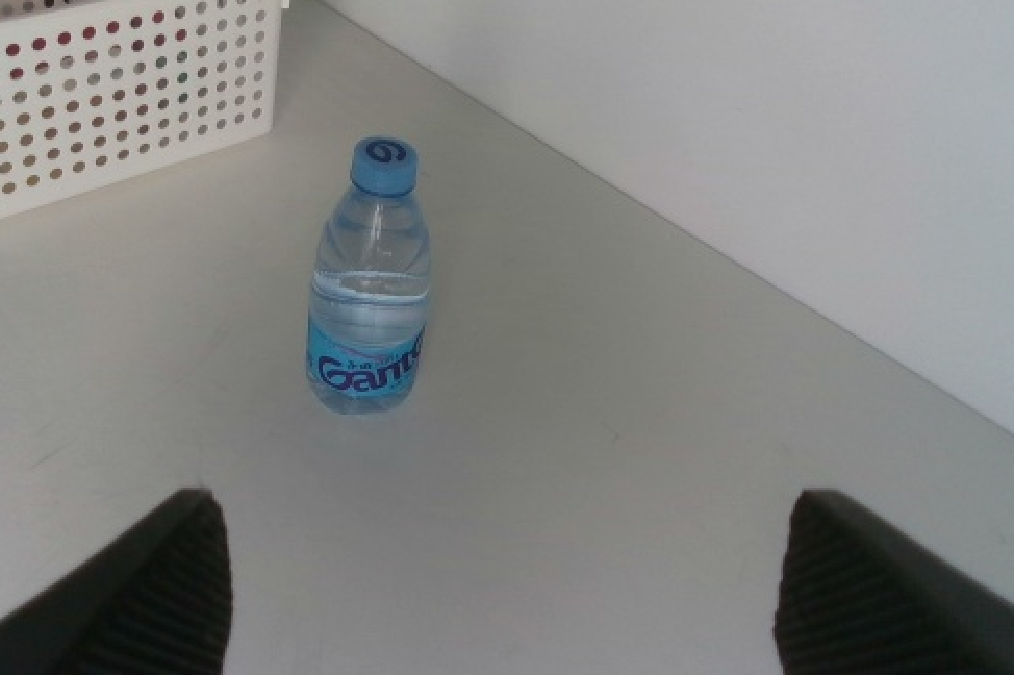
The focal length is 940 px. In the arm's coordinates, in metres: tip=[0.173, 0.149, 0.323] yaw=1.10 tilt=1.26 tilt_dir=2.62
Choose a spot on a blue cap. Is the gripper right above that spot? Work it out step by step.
Blue cap: at (386, 155)
Spot straight below the gripper: below the image
Offset right in the image ≈ -0.023 m
Offset up in the image ≈ 0.325 m
Image right, in the arm's axes = (cos(yaw), sin(yaw)) = (cos(1.10), sin(1.10)) = (0.454, 0.891)
Image up, in the arm's axes = (-sin(yaw), cos(yaw)) = (-0.891, 0.454)
Move = offset right * image right + offset up * image up = -0.023 * (0.454, 0.891) + 0.325 * (-0.891, 0.454) = (-0.300, 0.127) m
Target = tip + move = (0.173, 0.149) + (-0.300, 0.127) = (-0.127, 0.276) m
Length of the move = sqrt((-0.300)^2 + 0.127^2) = 0.326 m
Lined up (within 0.02 m)? 0.326 >= 0.02, so no
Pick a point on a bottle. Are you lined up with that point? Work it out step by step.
Bottle: at (371, 265)
Spot straight below the gripper: below the image
Offset right in the image ≈ -0.023 m
Offset up in the image ≈ 0.298 m
Image right, in the arm's axes = (cos(yaw), sin(yaw)) = (cos(1.10), sin(1.10)) = (0.454, 0.891)
Image up, in the arm's axes = (-sin(yaw), cos(yaw)) = (-0.891, 0.454)
Move = offset right * image right + offset up * image up = -0.023 * (0.454, 0.891) + 0.298 * (-0.891, 0.454) = (-0.276, 0.115) m
Target = tip + move = (0.173, 0.149) + (-0.276, 0.115) = (-0.103, 0.264) m
Length of the move = sqrt((-0.276)^2 + 0.115^2) = 0.299 m
Lined up (within 0.02 m)? 0.299 >= 0.02, so no
